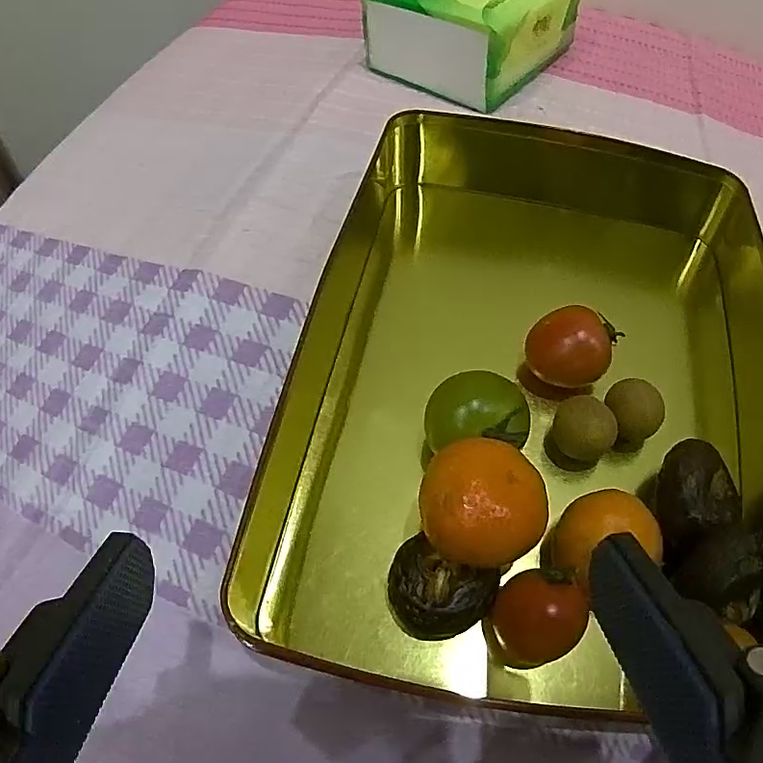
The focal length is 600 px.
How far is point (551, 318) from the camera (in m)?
0.224
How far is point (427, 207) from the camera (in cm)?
29.2
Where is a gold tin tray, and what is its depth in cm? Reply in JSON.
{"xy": [478, 223], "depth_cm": 28.4}
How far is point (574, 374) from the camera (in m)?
0.219
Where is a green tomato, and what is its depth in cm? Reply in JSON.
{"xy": [468, 405], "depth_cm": 19.8}
